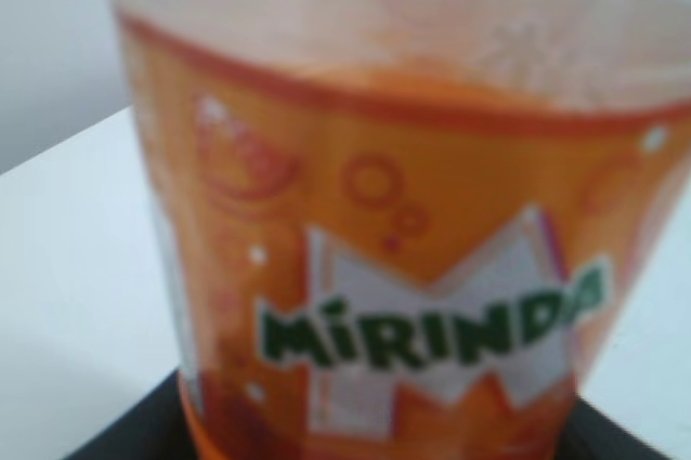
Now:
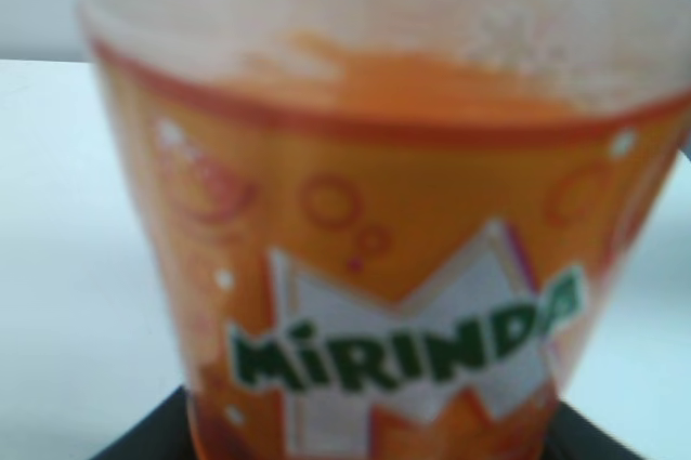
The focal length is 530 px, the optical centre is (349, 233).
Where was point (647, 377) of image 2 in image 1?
out of view
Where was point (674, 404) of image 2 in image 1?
out of view
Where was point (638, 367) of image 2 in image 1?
out of view
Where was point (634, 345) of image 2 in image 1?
out of view
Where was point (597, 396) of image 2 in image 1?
out of view
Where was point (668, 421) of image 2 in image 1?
out of view
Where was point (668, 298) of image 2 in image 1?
out of view
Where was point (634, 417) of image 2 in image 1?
out of view
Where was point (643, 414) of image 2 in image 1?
out of view
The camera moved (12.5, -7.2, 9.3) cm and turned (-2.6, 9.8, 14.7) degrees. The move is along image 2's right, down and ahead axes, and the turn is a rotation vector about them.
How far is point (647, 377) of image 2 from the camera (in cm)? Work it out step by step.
Same point in image 1: out of view, so can't triangulate
Depth by eye ≈ 22.6 cm
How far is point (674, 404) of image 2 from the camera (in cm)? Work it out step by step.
Same point in image 1: out of view, so can't triangulate
Depth by eye ≈ 21.6 cm
